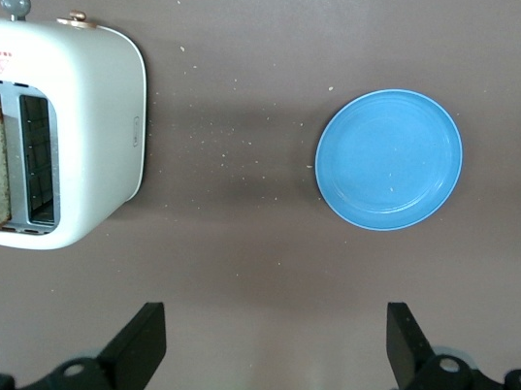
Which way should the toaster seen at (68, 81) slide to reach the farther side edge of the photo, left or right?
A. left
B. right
B
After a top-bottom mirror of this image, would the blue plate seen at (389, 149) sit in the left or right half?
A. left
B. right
B
